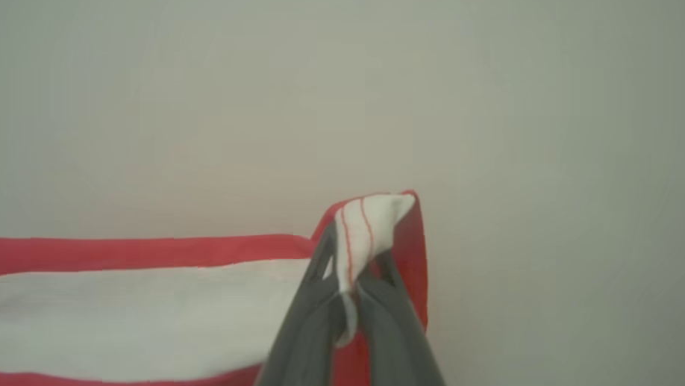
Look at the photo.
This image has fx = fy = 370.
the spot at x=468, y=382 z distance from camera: 0.307 m
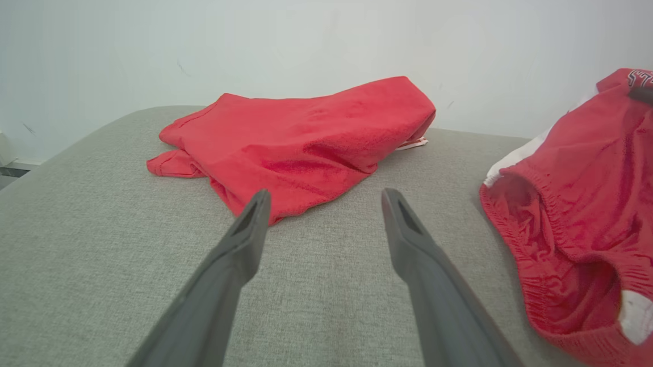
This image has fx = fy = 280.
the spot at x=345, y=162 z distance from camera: 0.269 m
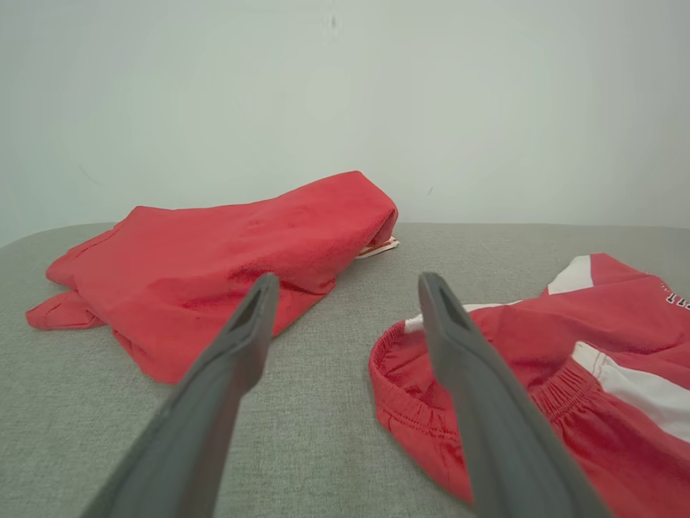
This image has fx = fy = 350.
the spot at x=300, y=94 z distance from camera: 0.566 m
